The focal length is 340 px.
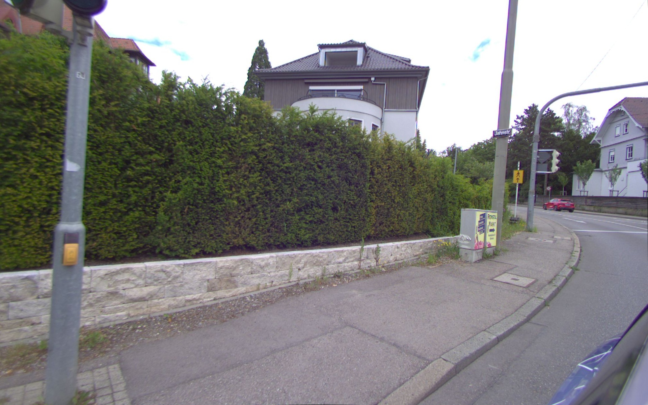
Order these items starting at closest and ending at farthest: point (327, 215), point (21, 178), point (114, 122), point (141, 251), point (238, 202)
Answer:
1. point (21, 178)
2. point (114, 122)
3. point (141, 251)
4. point (238, 202)
5. point (327, 215)

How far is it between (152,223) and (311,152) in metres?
2.74

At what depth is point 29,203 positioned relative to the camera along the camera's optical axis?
328 centimetres

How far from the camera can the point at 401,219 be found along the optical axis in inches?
294

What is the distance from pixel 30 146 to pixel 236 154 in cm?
221

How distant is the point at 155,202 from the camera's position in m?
4.08

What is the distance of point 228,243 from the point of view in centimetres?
475

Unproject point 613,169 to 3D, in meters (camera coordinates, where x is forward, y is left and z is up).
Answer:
(47.72, -41.81, 4.02)

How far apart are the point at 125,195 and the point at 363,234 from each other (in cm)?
421

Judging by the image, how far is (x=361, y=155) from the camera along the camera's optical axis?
6569mm

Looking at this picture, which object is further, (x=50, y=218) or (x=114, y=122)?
(x=114, y=122)

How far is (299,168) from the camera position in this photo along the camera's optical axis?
556 centimetres

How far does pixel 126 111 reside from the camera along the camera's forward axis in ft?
12.9

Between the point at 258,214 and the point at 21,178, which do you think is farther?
the point at 258,214

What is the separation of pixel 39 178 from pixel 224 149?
202 cm

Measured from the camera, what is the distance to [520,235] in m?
11.7

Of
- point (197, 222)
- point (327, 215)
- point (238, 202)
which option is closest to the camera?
point (197, 222)

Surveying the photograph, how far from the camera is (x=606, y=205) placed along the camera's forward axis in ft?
126

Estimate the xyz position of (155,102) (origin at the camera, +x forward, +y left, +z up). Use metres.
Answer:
(4.09, 2.00, 1.13)

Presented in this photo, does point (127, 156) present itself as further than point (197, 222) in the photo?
No

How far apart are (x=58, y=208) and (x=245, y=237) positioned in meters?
2.17

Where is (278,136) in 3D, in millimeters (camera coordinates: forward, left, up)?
(5247, 650, 937)

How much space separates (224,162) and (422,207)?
5228 mm
